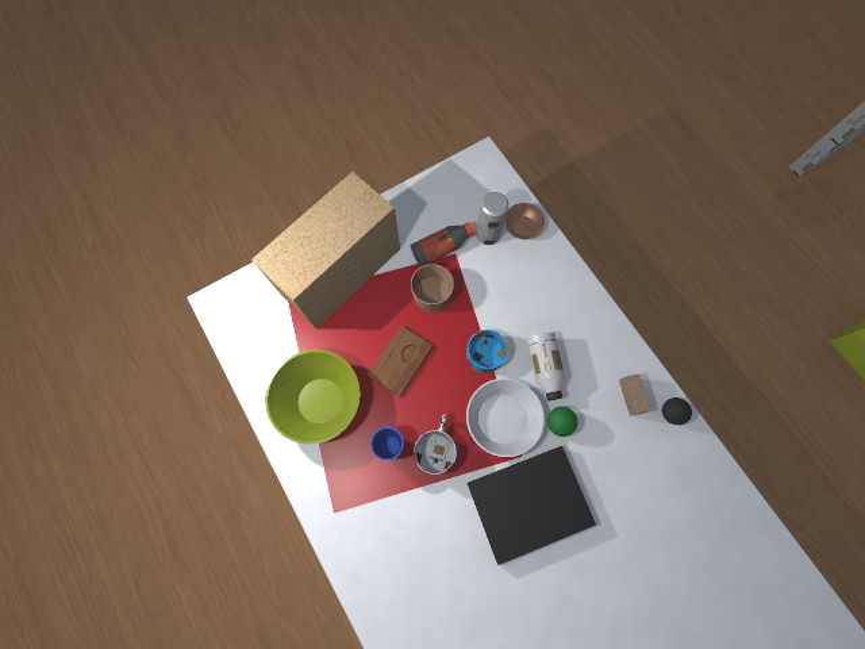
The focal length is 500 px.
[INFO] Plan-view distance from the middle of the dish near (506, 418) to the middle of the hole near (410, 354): 22.1 cm
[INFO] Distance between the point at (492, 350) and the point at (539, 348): 9.9 cm
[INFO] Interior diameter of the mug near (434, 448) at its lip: 7.4 cm
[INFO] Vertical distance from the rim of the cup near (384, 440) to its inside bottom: 8.1 cm
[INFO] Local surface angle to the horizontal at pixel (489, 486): 0 deg
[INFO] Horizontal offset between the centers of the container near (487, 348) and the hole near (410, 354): 15.1 cm
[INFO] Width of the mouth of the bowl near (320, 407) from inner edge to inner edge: 16.4 cm
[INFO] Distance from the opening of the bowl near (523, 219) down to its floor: 2.2 cm
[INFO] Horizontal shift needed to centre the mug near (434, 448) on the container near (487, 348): 22.0 cm
